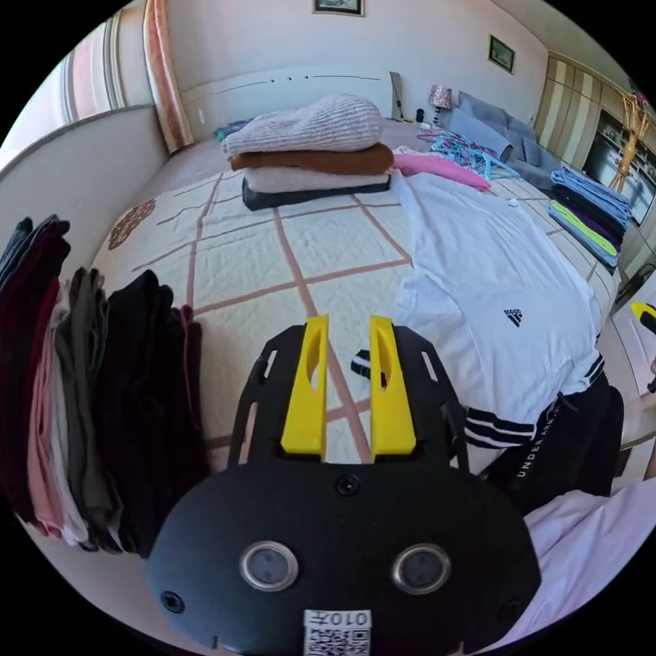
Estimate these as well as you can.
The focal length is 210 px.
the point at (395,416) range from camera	0.069 m
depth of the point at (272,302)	0.330 m
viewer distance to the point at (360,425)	0.229 m
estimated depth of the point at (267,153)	0.351 m
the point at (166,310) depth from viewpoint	0.233 m
